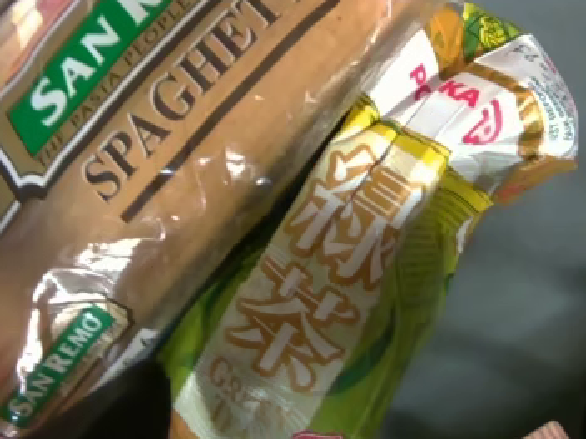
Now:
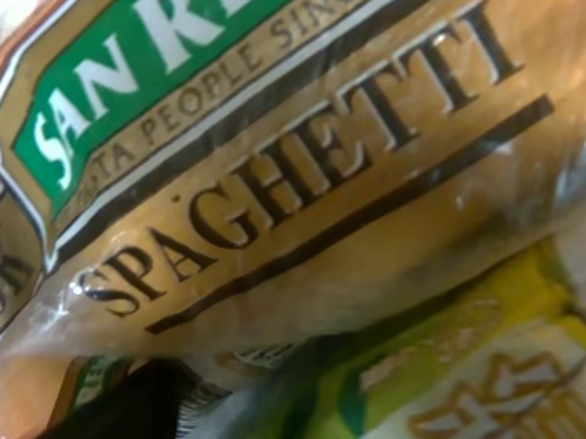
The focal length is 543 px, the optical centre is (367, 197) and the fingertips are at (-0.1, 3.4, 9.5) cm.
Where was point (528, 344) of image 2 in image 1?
[352, 141]
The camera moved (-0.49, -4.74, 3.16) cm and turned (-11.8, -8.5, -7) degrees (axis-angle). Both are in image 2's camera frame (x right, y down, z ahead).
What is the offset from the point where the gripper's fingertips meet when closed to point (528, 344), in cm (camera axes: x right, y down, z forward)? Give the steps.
Match in image 1: (352, 141)
Lens distortion: small
Without the rotation = (352, 141) rotated by (11.8, 8.5, 7) degrees = (449, 27)
Parallax in y = 27 − 344 = -317 px
Pixels from centre = 27 − 197 = -170 px
Depth = (focal length × move down − pixels from centre × move ahead) ÷ parallax = (543 × (-4.74) − (-170) × 3.16) ÷ (-317) = (-2573.82 − (-537.2)) ÷ (-317) = -2036.62 ÷ (-317) = 6.4 cm
Right of the camera = (x − centre x) × depth ÷ focal length = (528 − 367) × 6.4 ÷ 543 = 1.9 cm
Down from the camera = (y − centre y) × depth ÷ focal length = (344 − 197) × 6.4 ÷ 543 = 1.7 cm
From the fingertips = (right, down, depth) − fingertips = (1.9, 1.7, 6.4) − (-0.1, 3.4, 9.5) = (2.0, -1.7, -3.1) cm
Between the fingers? no
